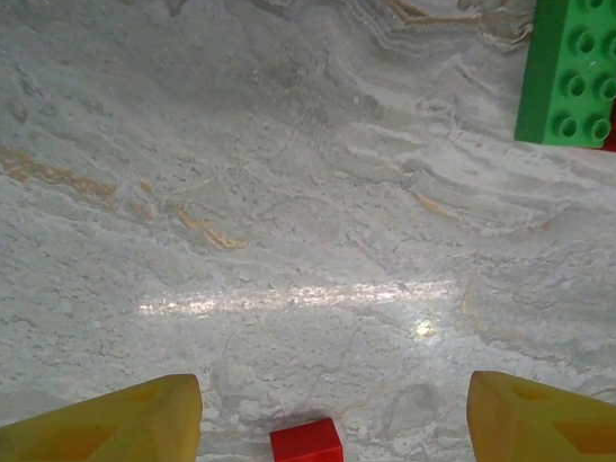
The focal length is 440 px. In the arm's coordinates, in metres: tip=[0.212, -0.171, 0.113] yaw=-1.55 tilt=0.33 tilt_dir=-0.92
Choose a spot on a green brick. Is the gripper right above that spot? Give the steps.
Green brick: at (580, 47)
Spot straight below the gripper: (269, 257)
Error right in the image ≈ 0.123 m
Error up in the image ≈ 0.082 m
Image right, in the arm's axes = (cos(yaw), sin(yaw)) = (cos(-1.55), sin(-1.55)) = (0.021, -1.000)
Image up, in the arm's axes = (-sin(yaw), cos(yaw)) = (1.000, 0.021)
Move = error right × image right + error up × image up = 0.123 × (0.021, -1.000) + 0.082 × (1.000, 0.021) = (0.085, -0.121) m
Target = tip + move = (0.212, -0.171) + (0.085, -0.121) = (0.297, -0.292) m
Length of the move = √(0.085² + (-0.121)²) = 0.148 m
Lined up (within 0.02 m)? 0.148 ≥ 0.02, so no
